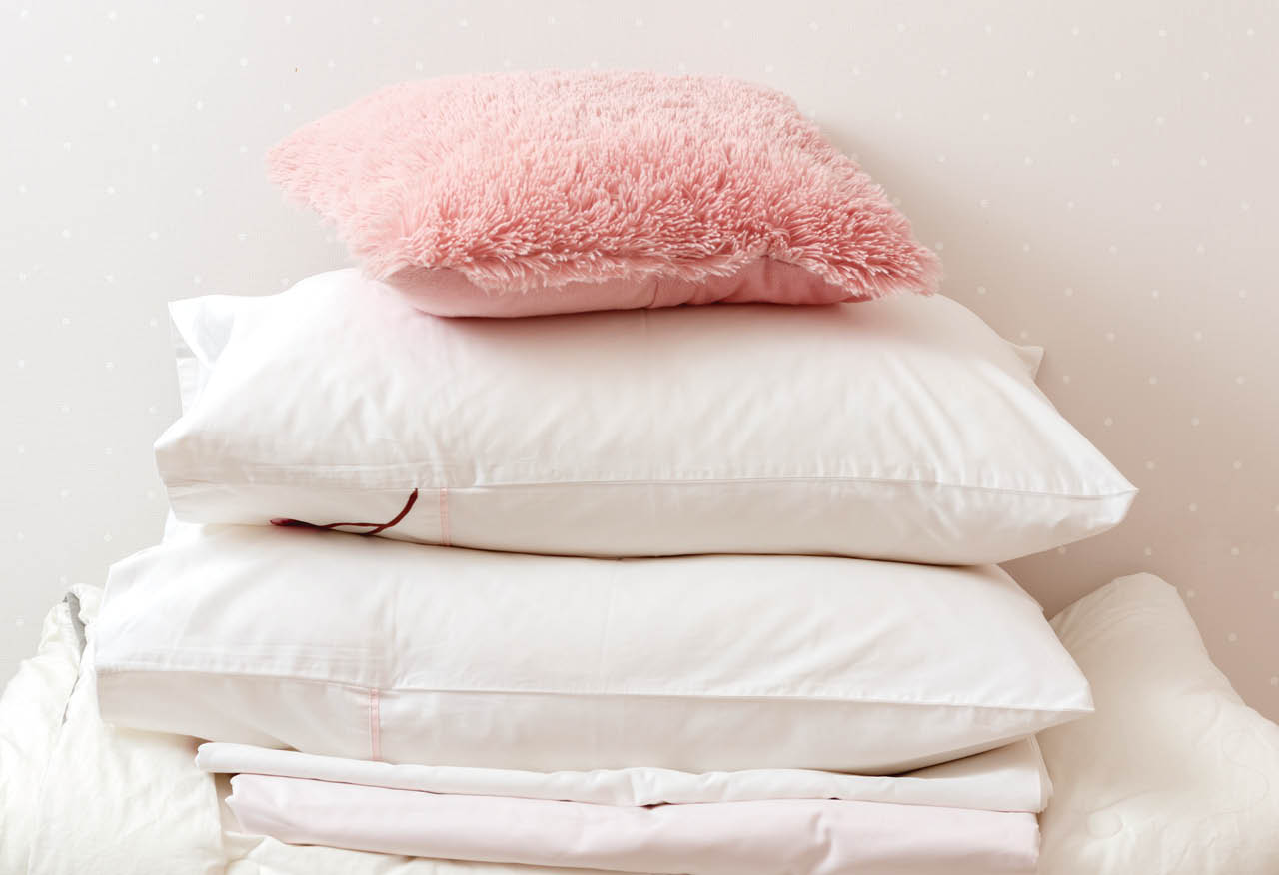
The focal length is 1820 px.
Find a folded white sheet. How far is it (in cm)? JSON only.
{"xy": [643, 783], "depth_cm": 121.2}
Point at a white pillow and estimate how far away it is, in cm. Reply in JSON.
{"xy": [572, 656], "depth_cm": 121.0}
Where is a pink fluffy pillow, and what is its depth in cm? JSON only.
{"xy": [598, 195], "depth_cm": 119.8}
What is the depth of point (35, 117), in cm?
157.2
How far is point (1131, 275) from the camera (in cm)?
157.6
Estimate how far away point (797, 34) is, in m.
1.539
